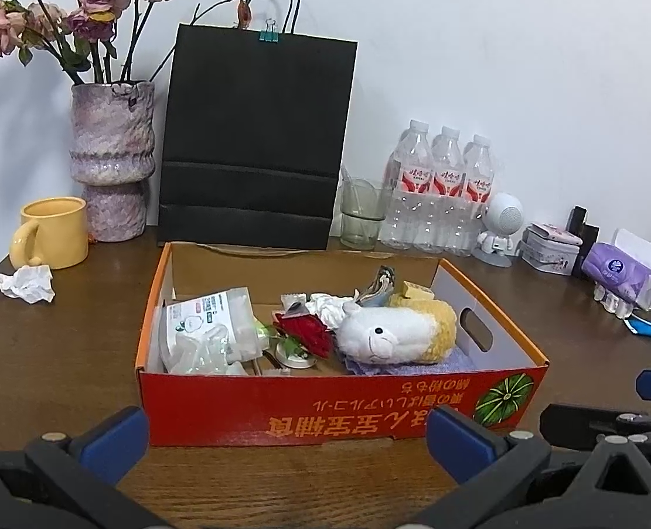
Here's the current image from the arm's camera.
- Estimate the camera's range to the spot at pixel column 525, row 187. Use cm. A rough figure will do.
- 83 cm
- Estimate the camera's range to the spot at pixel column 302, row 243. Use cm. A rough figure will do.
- 67 cm
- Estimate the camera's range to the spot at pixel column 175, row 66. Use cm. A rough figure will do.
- 55 cm
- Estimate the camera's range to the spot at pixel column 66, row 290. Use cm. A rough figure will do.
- 47 cm
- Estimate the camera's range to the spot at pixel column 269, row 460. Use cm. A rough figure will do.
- 29 cm
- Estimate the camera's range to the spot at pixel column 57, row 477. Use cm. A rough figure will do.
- 6 cm
